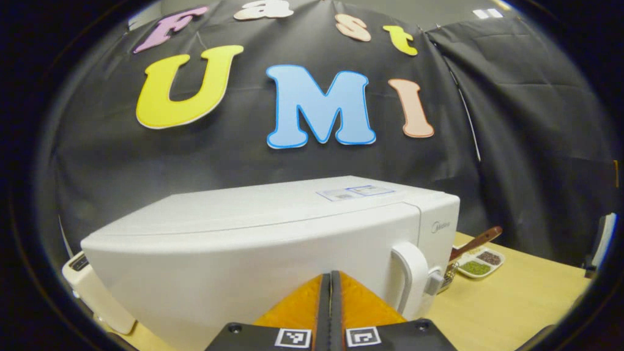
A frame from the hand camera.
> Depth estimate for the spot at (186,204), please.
Estimated at 0.245 metres.
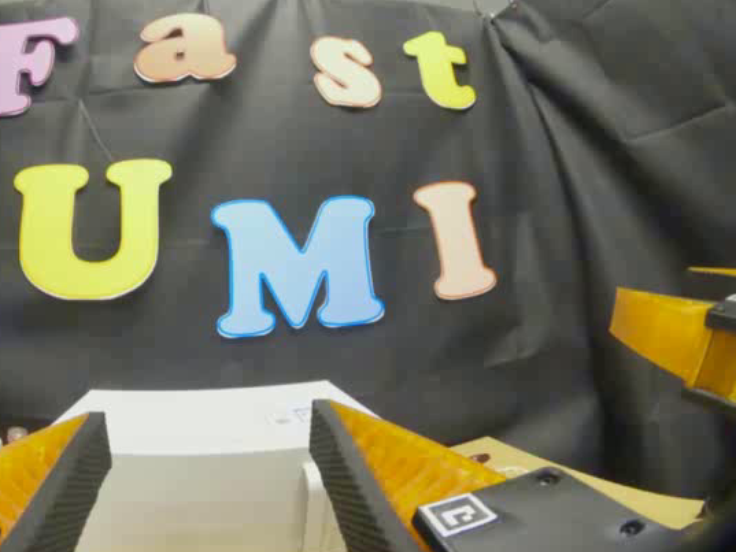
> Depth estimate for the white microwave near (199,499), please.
Estimated at 0.438 metres.
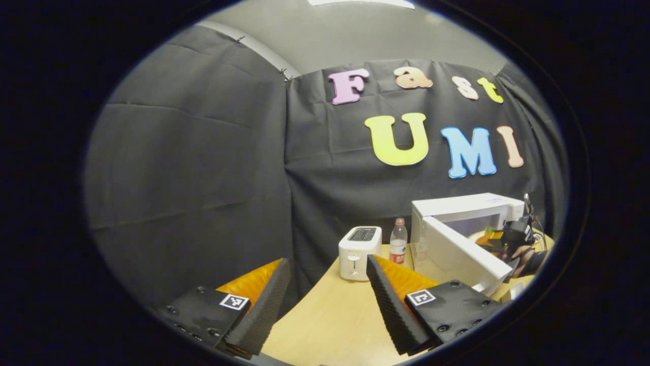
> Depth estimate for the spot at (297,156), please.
Estimated at 0.961 metres.
